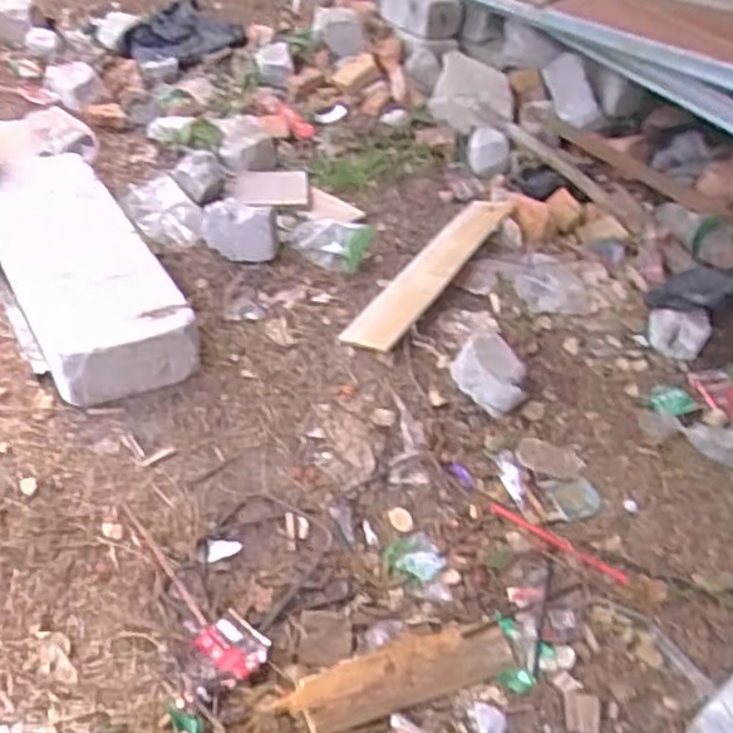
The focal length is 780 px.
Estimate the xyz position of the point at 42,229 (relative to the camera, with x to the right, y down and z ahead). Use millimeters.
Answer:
(-546, -231, 1305)

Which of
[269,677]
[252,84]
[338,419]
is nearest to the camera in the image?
[269,677]

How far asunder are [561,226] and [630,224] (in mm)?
135

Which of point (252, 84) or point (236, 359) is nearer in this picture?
point (236, 359)

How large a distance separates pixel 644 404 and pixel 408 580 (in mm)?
479

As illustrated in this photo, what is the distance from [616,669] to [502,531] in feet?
0.698

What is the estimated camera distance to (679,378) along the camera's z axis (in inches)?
48.05

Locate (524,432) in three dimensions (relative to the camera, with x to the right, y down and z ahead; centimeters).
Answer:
(23.0, 9.6, 113.2)

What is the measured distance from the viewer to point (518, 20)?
5.691 feet

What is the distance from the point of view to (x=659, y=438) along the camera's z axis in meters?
1.117

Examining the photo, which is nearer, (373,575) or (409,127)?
(373,575)

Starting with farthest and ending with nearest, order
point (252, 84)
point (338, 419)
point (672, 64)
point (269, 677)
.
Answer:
1. point (252, 84)
2. point (672, 64)
3. point (338, 419)
4. point (269, 677)

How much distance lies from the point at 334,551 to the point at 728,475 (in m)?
0.558

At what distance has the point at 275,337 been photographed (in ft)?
4.091

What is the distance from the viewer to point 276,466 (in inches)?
41.63

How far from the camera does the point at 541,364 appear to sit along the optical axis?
1241 mm

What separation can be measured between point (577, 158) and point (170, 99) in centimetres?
99.1

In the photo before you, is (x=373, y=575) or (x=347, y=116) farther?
(x=347, y=116)

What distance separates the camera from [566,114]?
5.485 ft

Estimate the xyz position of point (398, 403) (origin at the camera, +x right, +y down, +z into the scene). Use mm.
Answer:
(48, 55, 1153)

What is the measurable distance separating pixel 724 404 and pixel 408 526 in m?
0.526

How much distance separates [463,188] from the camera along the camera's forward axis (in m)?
1.600

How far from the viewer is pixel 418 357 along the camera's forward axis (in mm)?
1239
